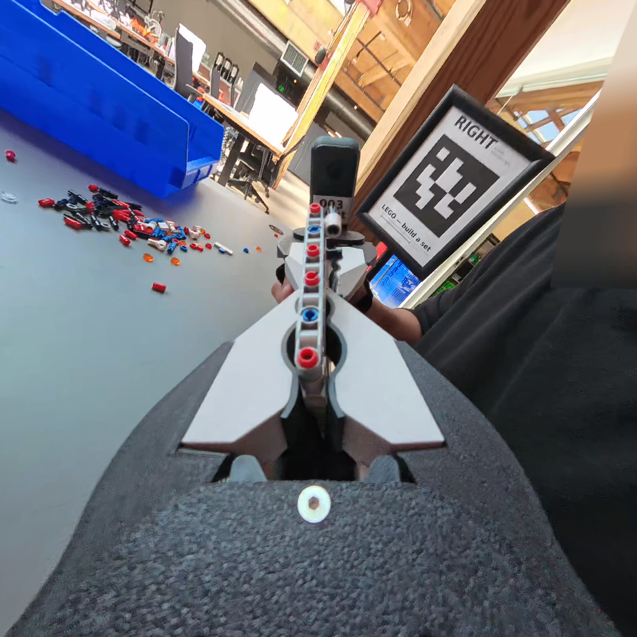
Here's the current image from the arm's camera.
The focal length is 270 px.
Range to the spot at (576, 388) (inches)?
7.7in

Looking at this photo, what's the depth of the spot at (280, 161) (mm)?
3159mm

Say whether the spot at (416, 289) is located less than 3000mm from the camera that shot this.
Yes

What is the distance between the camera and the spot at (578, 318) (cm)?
21.7cm

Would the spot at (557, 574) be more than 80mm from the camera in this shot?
No

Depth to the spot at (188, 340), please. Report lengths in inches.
8.1in

